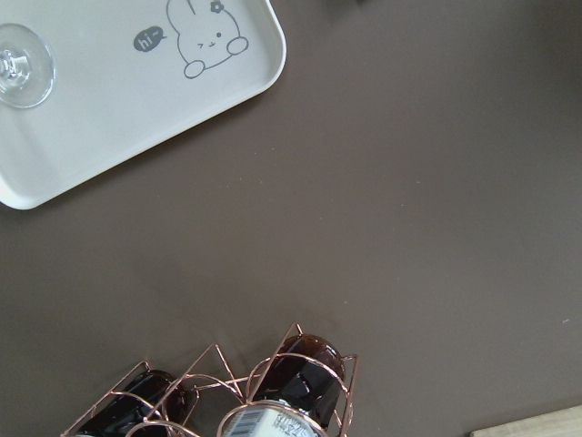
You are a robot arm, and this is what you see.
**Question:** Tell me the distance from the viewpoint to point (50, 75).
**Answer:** About 36.4 cm

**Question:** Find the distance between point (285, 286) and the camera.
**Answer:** About 39.2 cm

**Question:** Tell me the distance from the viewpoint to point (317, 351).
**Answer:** About 33.9 cm

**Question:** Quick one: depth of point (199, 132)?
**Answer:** About 36.3 cm

